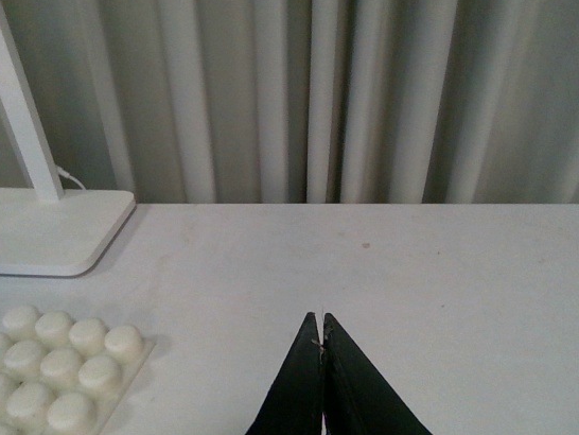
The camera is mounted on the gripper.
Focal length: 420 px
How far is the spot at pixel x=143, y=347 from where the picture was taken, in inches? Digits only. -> 12.9
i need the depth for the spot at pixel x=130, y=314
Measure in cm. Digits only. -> 36.7
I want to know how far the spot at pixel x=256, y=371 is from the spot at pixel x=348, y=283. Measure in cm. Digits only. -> 13.5
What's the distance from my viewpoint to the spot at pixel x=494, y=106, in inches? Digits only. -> 19.0
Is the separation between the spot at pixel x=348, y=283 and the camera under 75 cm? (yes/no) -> yes
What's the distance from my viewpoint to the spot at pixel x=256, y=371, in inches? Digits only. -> 12.4
